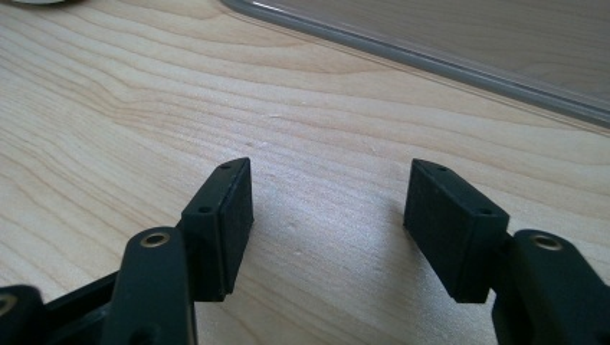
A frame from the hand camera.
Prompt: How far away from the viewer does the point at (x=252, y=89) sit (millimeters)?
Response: Depth: 140 millimeters.

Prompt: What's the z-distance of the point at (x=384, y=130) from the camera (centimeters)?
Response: Roughly 13.1 centimeters from the viewpoint.

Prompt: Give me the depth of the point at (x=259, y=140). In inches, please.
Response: About 5.0 inches.

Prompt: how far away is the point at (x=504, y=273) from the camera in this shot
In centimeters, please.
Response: Estimated at 6.5 centimeters.

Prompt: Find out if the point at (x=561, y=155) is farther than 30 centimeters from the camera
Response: No.

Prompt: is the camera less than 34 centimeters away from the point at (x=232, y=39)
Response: Yes.

